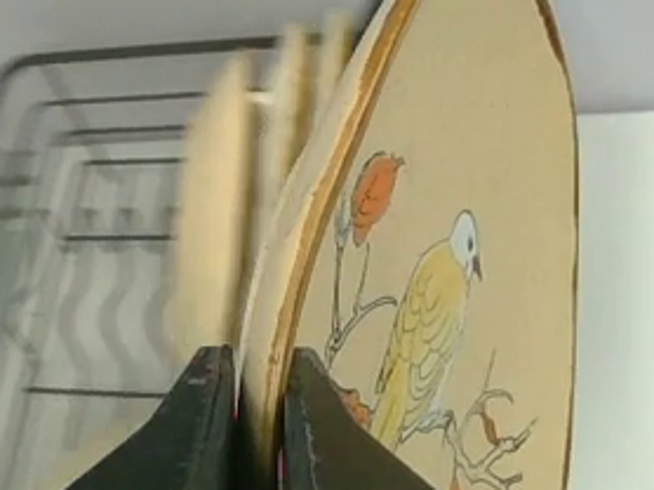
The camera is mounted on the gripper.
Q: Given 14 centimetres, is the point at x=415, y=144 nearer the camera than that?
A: no
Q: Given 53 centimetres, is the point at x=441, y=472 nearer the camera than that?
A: yes
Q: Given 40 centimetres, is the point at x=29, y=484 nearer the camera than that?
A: no
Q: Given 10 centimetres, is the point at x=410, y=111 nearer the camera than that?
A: no
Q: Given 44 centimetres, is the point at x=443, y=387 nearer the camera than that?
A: yes
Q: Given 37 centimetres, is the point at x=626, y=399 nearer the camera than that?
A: no
